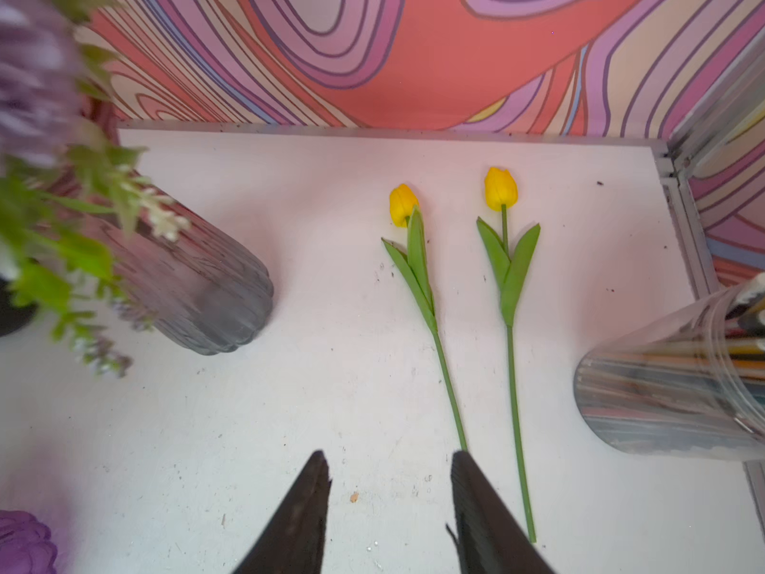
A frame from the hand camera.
Q1. what in-plane offset gets the end effector aligned with the yellow tulip seen at column 405, row 200 in the wrist cam view
Answer in centimeters. Just the number. Positive means right and up.
A1. [1.6, 0.8]

Q2. Which one's closer to the fingers, the green stem seen at column 513, row 387 or the purple vase seen at column 6, row 545?
A2. green stem

Q3. Gripper needs to go left or right to reach the pencil cup seen at column 663, row 397?
A3. right

Q4. Is the yellow tulip seen at column 405, row 200 still farther away than 10 centimetres along the line the tool tip is pointing? Write 1 for yes and 0 for no.
A4. 1

Q5. Question for the scene: gripper goes 5 centimetres ahead in its facing direction — is the pencil cup seen at column 663, row 397 still beyond it? Write 1 for yes and 0 for no.
A5. 1

